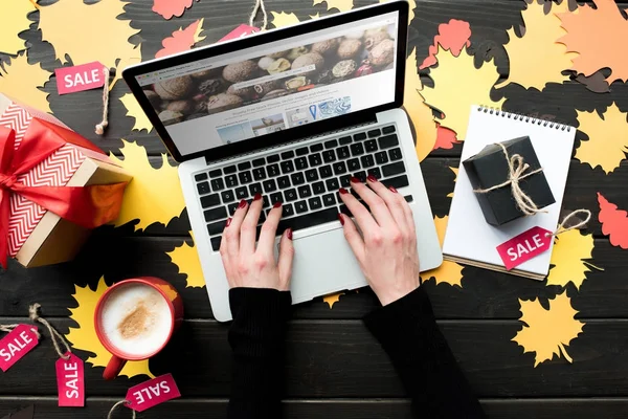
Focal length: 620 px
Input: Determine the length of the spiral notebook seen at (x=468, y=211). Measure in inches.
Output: 8.0
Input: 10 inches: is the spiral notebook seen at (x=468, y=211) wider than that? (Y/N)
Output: N
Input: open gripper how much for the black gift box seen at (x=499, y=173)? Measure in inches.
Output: 3.5
